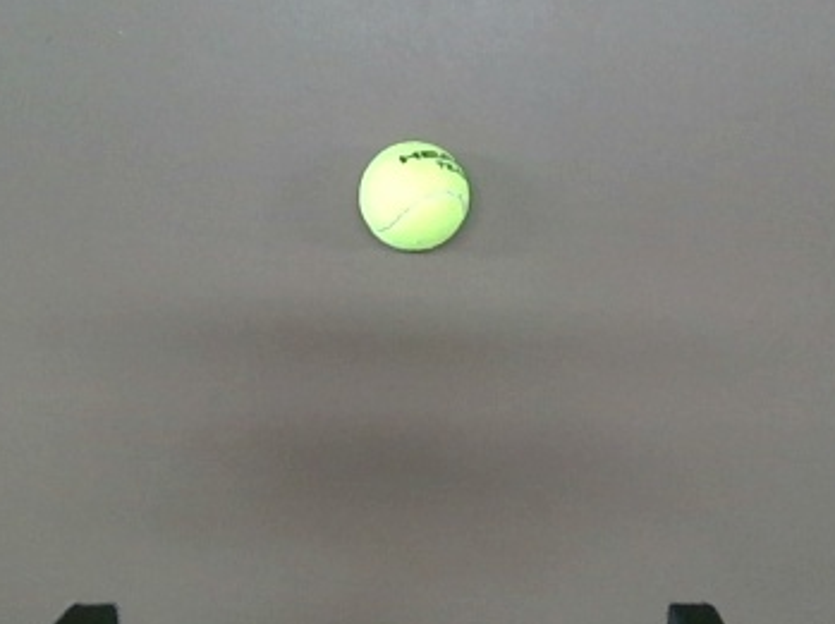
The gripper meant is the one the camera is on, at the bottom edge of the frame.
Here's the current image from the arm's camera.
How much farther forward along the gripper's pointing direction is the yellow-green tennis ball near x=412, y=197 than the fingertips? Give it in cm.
38.1
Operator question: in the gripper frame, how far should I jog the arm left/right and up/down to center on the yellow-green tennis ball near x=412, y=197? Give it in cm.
left: 1.5, up: 7.0
